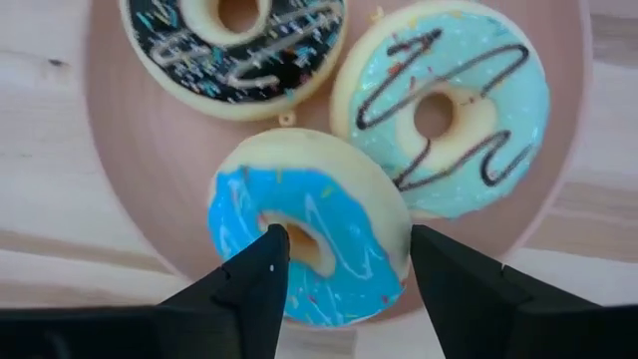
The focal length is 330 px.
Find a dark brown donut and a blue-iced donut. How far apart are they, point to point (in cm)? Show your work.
Dark brown donut: pixel (233, 50), depth: about 11.5 cm
Blue-iced donut: pixel (319, 234), depth: about 10.8 cm
Gap across the image: about 7.1 cm
Depth gap = 11.5 - 10.8 = 0.7 cm
Distance = sqrt(gap across the image^2 + depth gap^2) = sqrt(7.1^2 + 0.7^2) = 7.1 cm
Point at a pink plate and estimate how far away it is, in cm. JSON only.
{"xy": [149, 171], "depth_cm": 14.2}
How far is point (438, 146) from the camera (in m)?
0.123
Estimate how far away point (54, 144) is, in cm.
16.0
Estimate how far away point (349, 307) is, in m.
0.115
